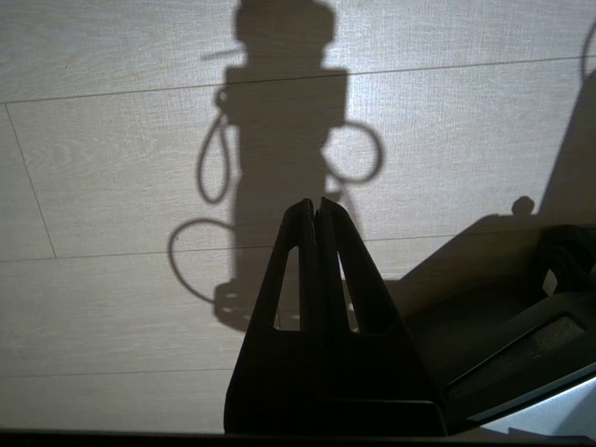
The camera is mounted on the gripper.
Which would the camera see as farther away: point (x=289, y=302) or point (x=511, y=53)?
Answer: point (x=289, y=302)
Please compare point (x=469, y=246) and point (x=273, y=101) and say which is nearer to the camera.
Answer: point (x=273, y=101)
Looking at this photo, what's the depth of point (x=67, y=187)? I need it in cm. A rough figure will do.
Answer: 47
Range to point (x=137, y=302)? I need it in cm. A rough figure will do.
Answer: 54
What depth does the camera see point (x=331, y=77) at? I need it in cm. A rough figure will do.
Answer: 43
